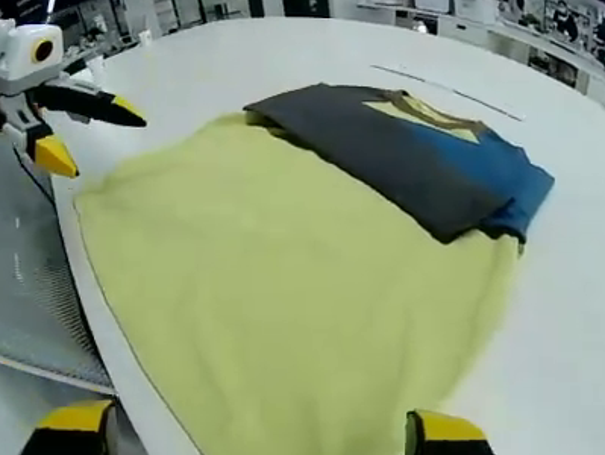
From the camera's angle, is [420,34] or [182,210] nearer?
[182,210]

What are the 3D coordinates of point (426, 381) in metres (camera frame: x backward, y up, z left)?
(-0.144, -0.077, -0.067)

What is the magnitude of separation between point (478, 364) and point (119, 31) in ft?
21.87

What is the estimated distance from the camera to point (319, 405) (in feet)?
0.46

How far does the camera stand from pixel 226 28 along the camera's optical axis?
125.7 cm

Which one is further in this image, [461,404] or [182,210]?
[182,210]

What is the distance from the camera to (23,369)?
0.360 ft

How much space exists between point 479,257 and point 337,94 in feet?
1.01

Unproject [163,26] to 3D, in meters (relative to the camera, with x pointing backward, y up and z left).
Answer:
(-4.828, 3.957, 2.449)

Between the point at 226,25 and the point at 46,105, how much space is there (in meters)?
1.49

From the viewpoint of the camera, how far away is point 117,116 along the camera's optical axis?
271mm

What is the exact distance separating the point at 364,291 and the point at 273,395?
0.265 feet

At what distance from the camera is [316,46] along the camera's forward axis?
721 millimetres

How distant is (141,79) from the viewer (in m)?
0.68

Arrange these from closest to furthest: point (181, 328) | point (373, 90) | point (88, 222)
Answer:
point (181, 328), point (88, 222), point (373, 90)

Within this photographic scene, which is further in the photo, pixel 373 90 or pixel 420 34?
pixel 420 34

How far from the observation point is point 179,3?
4.76 meters

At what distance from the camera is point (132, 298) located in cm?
19.1

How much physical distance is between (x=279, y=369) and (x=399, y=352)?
0.213ft

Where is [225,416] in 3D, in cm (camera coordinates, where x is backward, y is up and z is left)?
(-13.5, -9.3, 3.6)

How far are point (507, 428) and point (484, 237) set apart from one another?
0.14m

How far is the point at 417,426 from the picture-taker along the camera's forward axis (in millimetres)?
88

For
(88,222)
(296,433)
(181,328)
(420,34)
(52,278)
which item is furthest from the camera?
(420,34)
